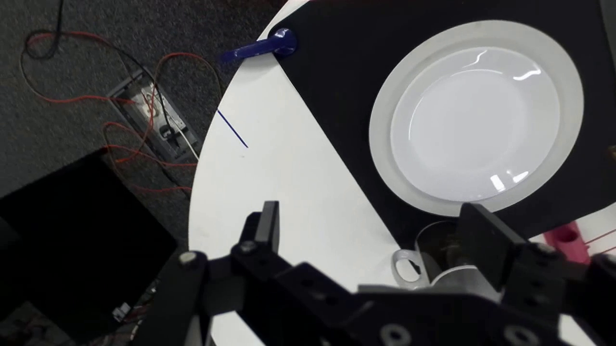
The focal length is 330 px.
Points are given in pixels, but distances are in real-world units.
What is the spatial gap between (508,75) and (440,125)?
9.1cm

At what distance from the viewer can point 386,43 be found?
1.293ft

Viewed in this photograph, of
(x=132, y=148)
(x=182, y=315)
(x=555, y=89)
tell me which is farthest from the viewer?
(x=132, y=148)

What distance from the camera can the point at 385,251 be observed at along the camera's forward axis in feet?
1.685

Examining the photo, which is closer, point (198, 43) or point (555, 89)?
point (555, 89)

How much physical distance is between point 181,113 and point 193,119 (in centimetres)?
5.2

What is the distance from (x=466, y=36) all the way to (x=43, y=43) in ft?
4.729

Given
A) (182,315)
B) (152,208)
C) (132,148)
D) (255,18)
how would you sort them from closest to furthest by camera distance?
(182,315) < (255,18) < (132,148) < (152,208)

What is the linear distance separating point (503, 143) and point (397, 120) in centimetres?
13.8

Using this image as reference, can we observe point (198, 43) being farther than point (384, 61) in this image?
Yes

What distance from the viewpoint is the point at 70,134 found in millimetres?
1348

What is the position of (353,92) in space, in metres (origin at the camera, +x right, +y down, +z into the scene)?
(0.064, -0.102, 0.421)

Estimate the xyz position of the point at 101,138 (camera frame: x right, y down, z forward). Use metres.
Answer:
(-0.822, -0.138, 1.342)

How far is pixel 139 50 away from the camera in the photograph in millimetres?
1182

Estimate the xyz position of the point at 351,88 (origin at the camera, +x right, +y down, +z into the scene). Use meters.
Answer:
(0.062, -0.107, 0.419)

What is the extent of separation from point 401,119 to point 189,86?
1.007 metres

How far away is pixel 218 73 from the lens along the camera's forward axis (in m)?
1.193

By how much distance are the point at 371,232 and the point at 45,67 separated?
1.390 metres

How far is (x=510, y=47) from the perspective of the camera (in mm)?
365

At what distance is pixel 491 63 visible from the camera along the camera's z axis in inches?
14.89

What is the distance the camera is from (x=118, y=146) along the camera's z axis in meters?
1.350

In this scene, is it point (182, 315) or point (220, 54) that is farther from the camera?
point (220, 54)

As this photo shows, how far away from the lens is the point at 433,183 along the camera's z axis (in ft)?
1.435
